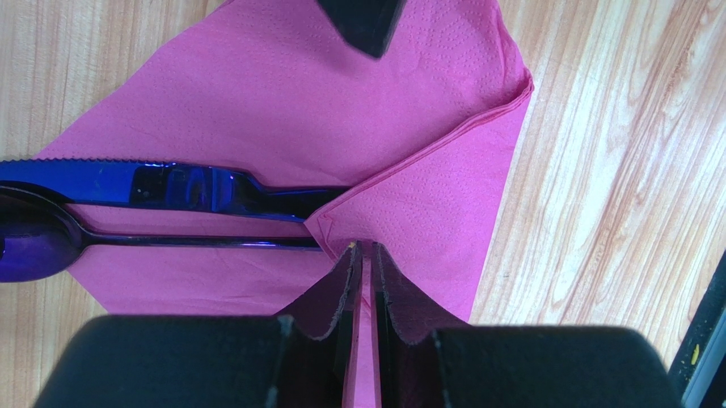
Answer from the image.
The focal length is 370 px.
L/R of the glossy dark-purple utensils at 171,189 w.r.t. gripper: left
